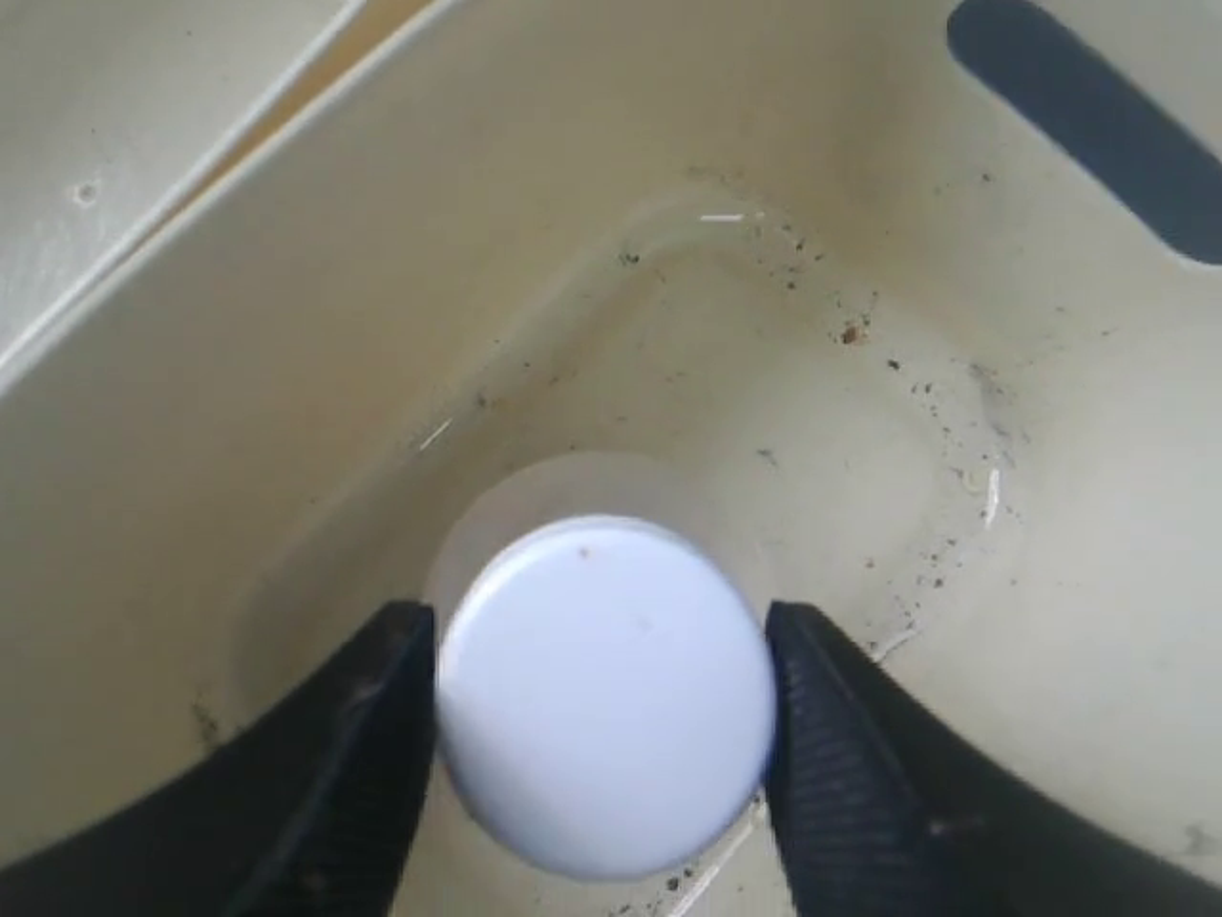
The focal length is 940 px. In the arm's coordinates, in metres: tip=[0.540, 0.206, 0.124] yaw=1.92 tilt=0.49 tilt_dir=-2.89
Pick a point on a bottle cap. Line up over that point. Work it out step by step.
Bottle cap: at (608, 690)
Spot straight below the gripper: (604, 670)
Error right in the picture ≈ 0.000 m
Error up in the picture ≈ 0.000 m
Picture right, in the arm's axes = (cos(yaw), sin(yaw)) = (cos(1.92), sin(1.92)) = (-0.342, 0.940)
Picture up, in the arm's axes = (-sin(yaw), cos(yaw)) = (-0.940, -0.342)
Move = error right × picture right + error up × picture up = 0.000 × (-0.342, 0.940) + 0.000 × (-0.940, -0.342) = (0.000, 0.000) m
New position = tip + move = (0.540, 0.206) + (0.000, 0.000) = (0.540, 0.206) m
Distance to move = √(0.000² + 0.000²) = 0.000 m
Already lined up (within 0.02 m)? 0.000 < 0.02, so yes
